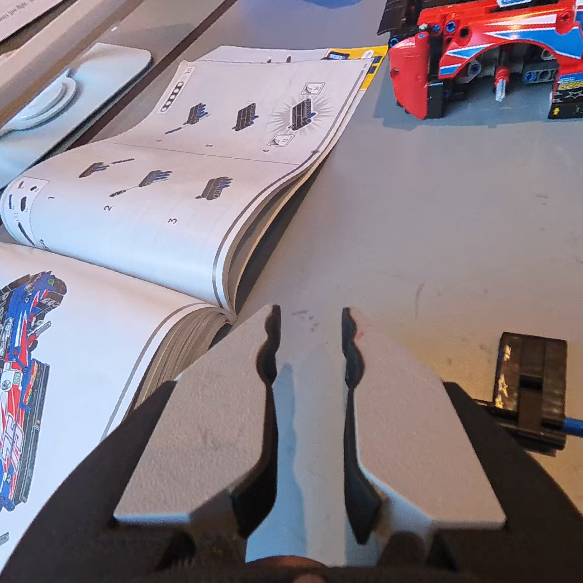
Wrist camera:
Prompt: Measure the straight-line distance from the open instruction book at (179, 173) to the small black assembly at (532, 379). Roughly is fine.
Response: 23 centimetres

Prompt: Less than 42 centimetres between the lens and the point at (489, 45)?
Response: yes

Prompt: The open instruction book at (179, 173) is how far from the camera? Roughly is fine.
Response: 26 centimetres

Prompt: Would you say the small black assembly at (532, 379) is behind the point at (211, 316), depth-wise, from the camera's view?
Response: no

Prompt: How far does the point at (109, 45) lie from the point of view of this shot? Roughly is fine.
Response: 49 centimetres

